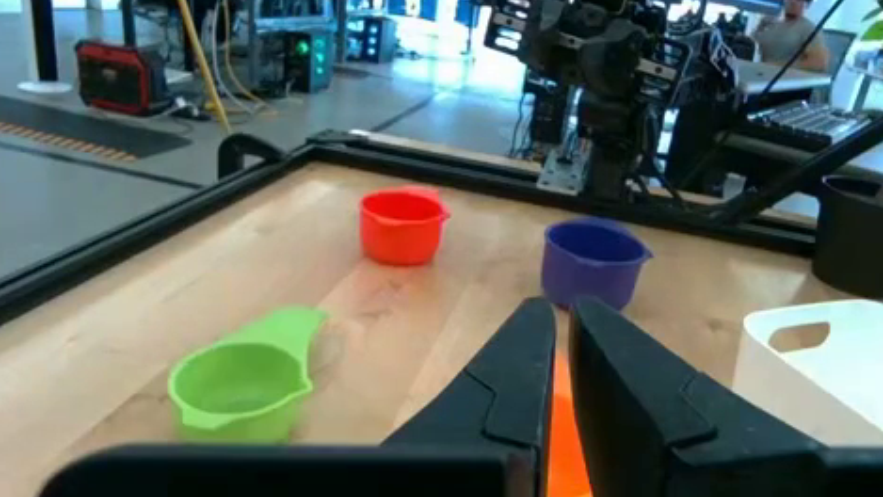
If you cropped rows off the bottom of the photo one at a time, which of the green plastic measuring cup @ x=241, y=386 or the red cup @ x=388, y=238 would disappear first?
the green plastic measuring cup

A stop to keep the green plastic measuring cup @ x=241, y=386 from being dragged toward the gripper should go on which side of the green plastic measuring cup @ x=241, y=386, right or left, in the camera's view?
right

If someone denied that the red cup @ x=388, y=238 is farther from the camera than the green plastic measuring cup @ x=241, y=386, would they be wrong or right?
wrong

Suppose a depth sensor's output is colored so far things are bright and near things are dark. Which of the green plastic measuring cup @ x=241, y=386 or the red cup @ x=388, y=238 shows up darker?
the green plastic measuring cup

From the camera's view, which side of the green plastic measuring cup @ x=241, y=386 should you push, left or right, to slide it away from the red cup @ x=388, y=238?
right

